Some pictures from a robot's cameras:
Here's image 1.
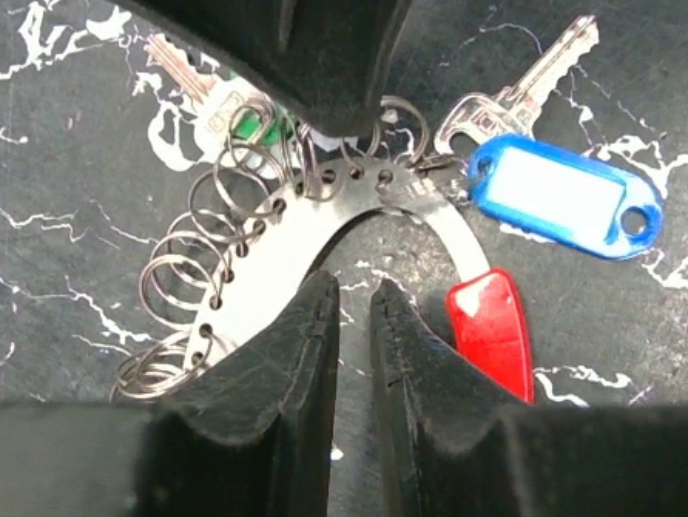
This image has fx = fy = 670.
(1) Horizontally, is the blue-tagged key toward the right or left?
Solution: right
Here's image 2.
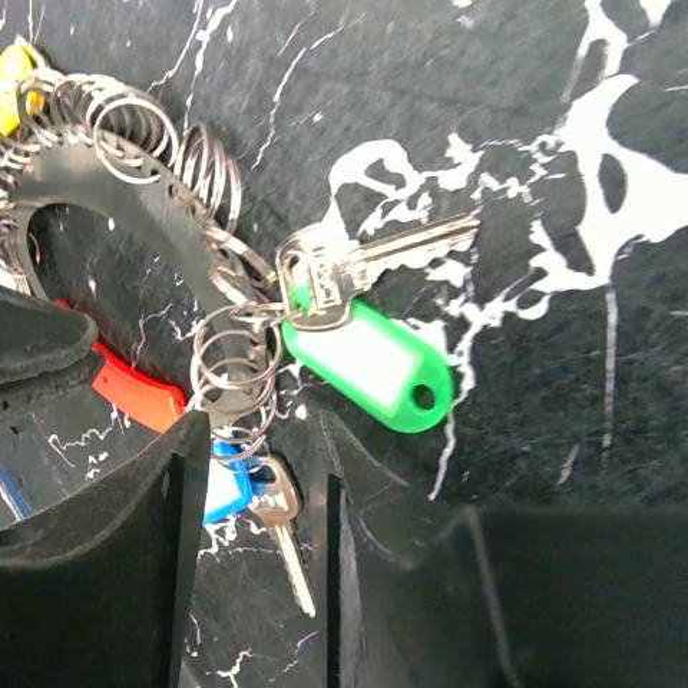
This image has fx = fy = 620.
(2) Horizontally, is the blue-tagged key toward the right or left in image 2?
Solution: left
